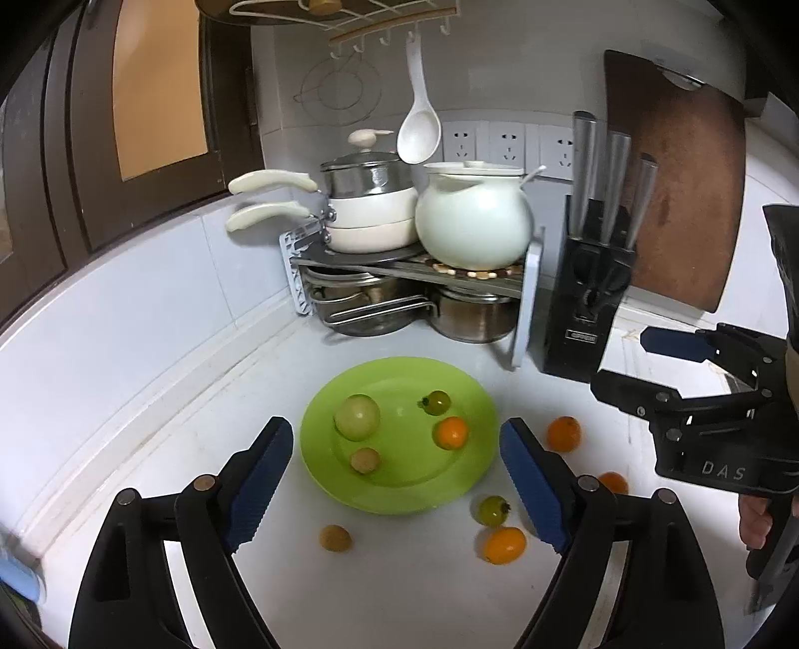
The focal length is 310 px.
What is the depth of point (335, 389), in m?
0.38
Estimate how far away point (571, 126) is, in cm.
33.7
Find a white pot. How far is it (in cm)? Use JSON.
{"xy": [475, 220], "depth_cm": 31.6}
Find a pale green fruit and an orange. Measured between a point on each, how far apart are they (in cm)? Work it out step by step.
Pale green fruit: at (356, 417), depth ≈ 30.9 cm
Orange: at (451, 432), depth ≈ 30.0 cm
Difference in the image plane ≈ 9.8 cm
Depth difference = 30.9 − 30.0 = 0.9 cm
Total distance = √(difference in the image plane² + depth difference²) = √(9.8² + 0.9²) = 9.8 cm
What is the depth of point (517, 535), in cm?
20.3
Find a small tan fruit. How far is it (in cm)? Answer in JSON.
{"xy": [365, 460], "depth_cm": 28.6}
